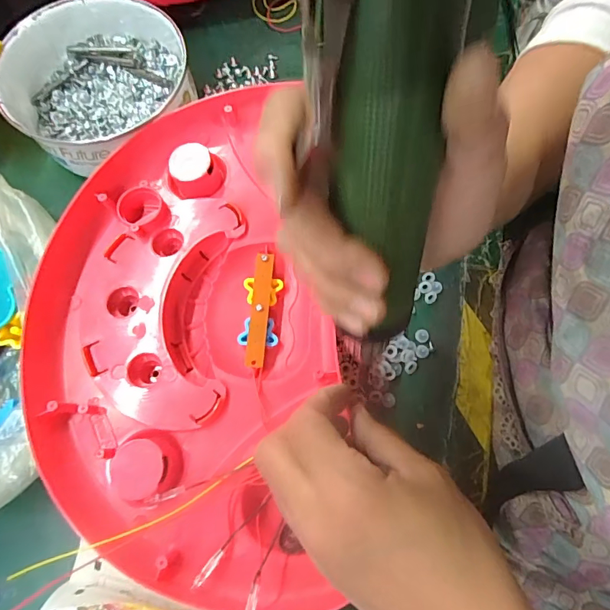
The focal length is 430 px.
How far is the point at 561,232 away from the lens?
0.636 ft

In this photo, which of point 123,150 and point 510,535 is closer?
point 510,535

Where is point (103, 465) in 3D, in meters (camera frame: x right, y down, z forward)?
(-0.122, 0.098, 0.268)

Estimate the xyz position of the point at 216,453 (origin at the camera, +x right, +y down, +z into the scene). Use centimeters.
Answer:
(-5.3, 9.0, 26.3)

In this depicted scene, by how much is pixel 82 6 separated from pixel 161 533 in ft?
1.30

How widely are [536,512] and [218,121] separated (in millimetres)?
360

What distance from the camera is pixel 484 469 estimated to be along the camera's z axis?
28.0 centimetres

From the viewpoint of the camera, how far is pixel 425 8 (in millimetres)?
117

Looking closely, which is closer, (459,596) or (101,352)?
(459,596)

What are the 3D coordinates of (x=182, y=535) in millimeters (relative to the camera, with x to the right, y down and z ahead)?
(-70, 134, 251)

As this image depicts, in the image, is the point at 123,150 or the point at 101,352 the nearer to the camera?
the point at 101,352

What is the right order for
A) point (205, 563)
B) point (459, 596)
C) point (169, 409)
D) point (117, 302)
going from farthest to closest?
point (117, 302) → point (169, 409) → point (205, 563) → point (459, 596)

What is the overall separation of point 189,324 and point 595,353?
0.820ft

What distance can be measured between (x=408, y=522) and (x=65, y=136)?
0.39 metres

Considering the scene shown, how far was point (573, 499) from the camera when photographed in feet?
0.79

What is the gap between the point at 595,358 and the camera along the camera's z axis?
170mm

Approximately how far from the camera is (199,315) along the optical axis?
0.31 m

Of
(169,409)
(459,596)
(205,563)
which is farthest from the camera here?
(169,409)

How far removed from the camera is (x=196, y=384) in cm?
27.6

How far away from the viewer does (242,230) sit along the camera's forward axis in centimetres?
30.9

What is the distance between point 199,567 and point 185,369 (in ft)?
0.39

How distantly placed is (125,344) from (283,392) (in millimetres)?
109

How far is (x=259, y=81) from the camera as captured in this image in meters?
0.40
